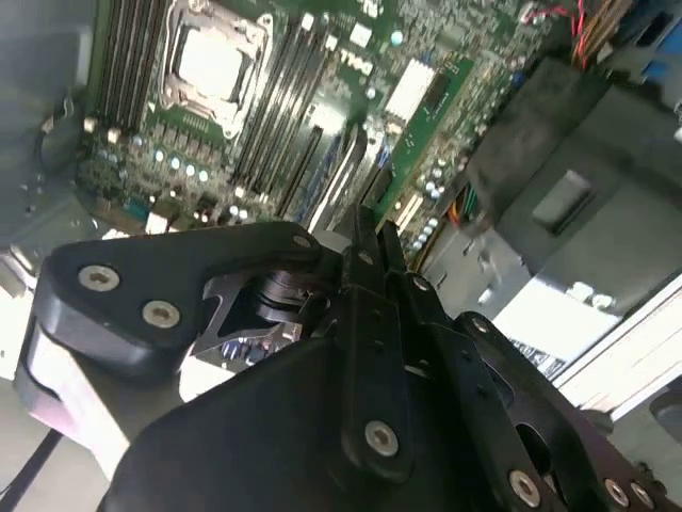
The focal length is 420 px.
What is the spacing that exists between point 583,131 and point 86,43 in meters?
0.356

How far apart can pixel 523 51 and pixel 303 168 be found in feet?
0.631

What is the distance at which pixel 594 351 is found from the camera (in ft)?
0.887

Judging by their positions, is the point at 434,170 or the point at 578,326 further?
the point at 434,170

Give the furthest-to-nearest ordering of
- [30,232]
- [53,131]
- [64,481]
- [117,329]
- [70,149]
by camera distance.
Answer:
[64,481]
[70,149]
[53,131]
[30,232]
[117,329]

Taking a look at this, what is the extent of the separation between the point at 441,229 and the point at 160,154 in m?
0.261

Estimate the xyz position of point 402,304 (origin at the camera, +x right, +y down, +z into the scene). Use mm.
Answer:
(18, 15, 123)

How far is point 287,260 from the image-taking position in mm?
109

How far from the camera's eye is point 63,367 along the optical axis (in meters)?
0.071

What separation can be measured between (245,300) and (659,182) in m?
0.217

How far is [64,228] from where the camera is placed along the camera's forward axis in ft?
1.083

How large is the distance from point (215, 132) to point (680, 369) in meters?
0.578

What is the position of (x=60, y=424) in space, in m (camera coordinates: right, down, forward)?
(-0.054, 0.033, 0.081)

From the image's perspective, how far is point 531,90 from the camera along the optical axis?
0.947 ft

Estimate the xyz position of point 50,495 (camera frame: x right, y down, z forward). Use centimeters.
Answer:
(-112.9, 94.7, 163.2)

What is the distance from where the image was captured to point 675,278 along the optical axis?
234 mm

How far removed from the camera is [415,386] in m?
0.091

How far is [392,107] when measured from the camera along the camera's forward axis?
33.0 centimetres

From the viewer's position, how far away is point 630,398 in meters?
0.526

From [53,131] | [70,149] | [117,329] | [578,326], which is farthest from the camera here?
[70,149]

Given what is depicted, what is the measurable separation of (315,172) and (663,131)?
0.806ft

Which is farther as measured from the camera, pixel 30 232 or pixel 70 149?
pixel 70 149

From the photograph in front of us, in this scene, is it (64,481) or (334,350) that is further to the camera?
(64,481)
